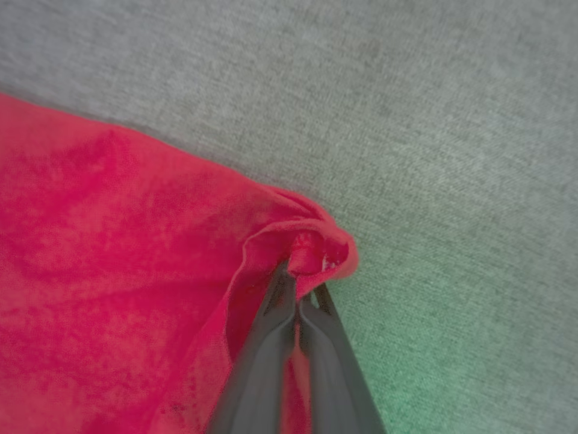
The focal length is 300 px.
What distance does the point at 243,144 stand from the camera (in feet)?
0.308

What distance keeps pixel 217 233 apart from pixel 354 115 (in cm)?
5.7

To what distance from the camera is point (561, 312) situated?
9.8 cm

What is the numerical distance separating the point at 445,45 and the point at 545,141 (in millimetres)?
47

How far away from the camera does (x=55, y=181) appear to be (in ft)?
0.289

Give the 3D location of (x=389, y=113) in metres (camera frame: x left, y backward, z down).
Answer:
(-0.032, -0.096, -0.033)

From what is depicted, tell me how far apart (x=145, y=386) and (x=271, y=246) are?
57 mm

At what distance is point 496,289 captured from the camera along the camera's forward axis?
0.318 ft

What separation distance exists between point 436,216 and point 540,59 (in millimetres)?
68

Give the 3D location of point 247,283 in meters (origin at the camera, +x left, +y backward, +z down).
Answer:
(0.013, -0.091, 0.020)

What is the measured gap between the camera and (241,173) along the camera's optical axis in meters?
0.093

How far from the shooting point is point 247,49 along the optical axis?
9.5 cm

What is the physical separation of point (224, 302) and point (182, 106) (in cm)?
6.2

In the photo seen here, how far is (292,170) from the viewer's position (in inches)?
3.71

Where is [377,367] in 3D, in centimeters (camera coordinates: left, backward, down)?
(-2.9, -9.6, 4.9)

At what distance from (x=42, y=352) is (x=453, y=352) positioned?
0.129 metres

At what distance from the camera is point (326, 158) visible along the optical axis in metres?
0.095

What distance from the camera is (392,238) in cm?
9.5
